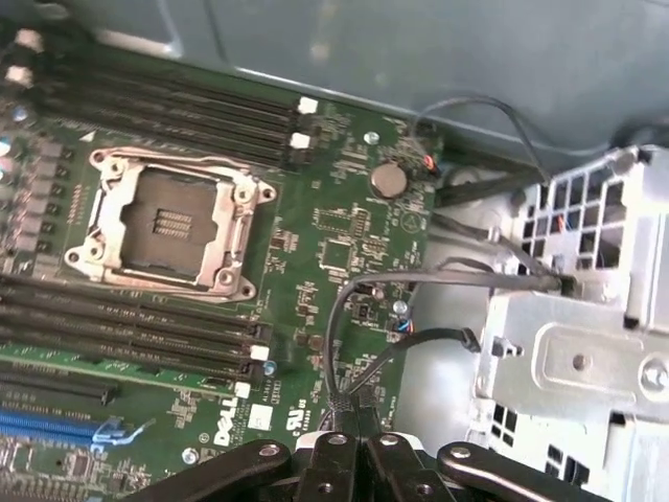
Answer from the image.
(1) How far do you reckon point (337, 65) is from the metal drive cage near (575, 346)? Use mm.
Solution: 171
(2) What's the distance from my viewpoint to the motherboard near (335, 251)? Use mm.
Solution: 238
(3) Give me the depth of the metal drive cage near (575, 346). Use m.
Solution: 0.165
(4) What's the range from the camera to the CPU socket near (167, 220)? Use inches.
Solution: 8.9
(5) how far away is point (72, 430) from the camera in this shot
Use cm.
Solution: 20.6
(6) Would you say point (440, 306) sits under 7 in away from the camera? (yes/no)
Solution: No.
